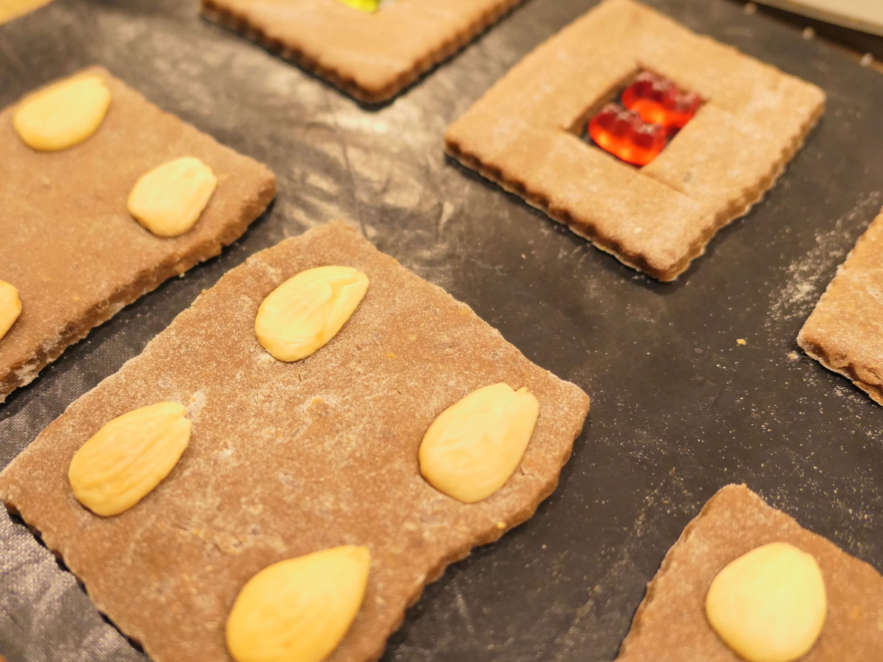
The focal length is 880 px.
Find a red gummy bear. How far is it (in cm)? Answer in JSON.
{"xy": [660, 101], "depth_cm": 18.0}
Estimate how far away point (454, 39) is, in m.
0.19
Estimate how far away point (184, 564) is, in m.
0.13
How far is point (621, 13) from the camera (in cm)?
19.4
